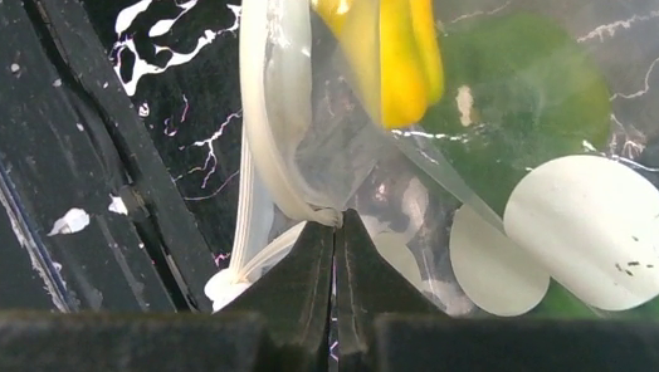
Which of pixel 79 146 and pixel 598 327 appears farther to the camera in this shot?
pixel 79 146

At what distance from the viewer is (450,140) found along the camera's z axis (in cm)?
20.1

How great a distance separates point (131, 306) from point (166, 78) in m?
0.124

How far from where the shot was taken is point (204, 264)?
286 millimetres

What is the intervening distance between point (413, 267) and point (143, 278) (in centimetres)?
15.6

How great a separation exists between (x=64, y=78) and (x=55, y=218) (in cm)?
7.8

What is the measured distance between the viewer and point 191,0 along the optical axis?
0.850 ft

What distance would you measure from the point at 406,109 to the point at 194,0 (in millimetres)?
181

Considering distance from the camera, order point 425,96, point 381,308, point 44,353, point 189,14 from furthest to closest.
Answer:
point 189,14
point 425,96
point 381,308
point 44,353

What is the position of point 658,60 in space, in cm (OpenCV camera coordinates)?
(12.4, -4.7, 19.9)

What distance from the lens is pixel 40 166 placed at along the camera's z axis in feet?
1.004

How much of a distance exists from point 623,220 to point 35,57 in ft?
0.967

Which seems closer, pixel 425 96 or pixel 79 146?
pixel 425 96

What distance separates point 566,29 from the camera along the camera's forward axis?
20.9cm

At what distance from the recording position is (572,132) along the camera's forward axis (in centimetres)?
20.5

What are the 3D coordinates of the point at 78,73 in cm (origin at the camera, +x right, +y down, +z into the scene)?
(-13.4, -6.0, 28.9)

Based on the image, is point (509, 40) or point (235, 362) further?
point (509, 40)

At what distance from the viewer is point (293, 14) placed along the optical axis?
9.6 cm

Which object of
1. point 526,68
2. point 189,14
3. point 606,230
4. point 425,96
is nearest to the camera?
point 425,96

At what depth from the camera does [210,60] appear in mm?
262

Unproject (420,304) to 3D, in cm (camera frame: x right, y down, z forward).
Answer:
(1.4, 1.8, 8.5)

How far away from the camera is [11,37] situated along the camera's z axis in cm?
29.8

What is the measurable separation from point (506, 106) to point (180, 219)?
0.172 metres
